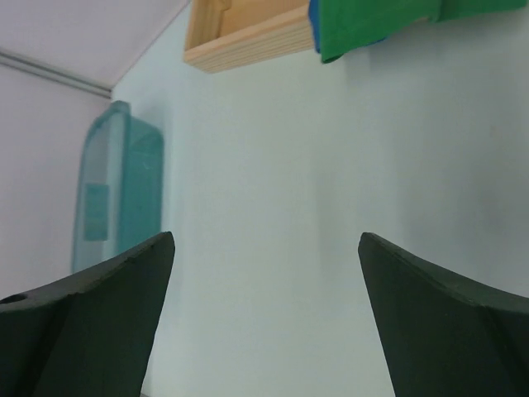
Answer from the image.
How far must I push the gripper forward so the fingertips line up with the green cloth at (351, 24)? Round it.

Around 17 centimeters

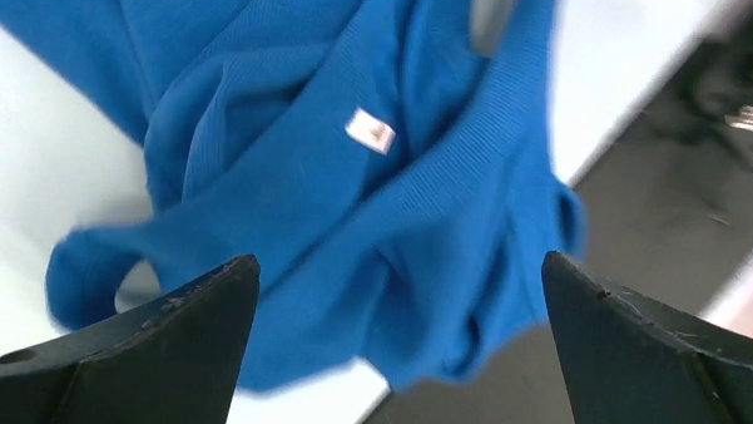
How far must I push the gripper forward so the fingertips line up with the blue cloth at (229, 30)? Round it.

Around 9 centimeters

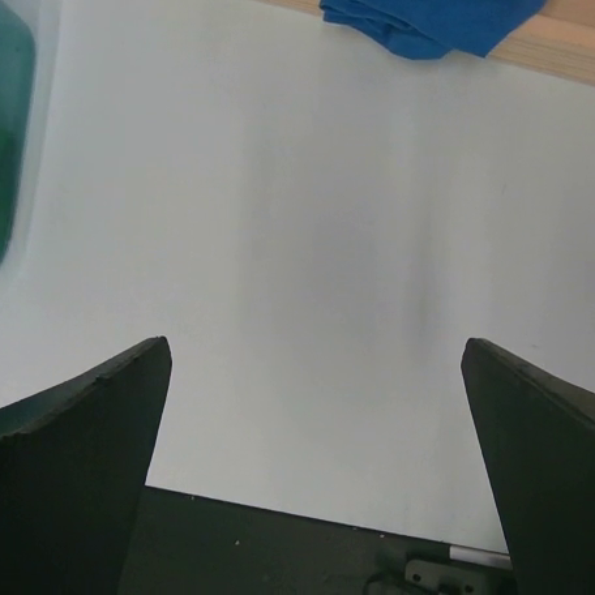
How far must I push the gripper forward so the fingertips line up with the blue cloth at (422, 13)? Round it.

Around 31 centimeters

